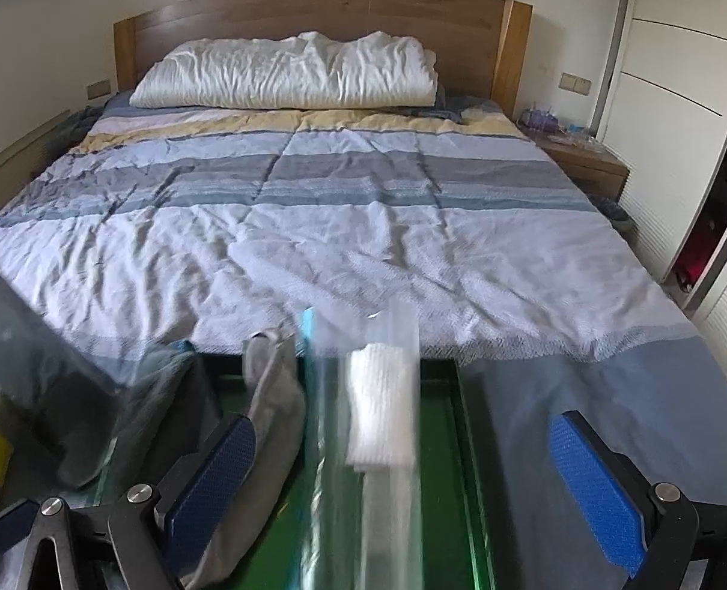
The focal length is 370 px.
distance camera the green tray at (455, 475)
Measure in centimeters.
27.2cm
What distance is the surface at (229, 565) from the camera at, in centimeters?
20.5cm
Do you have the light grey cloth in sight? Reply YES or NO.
YES
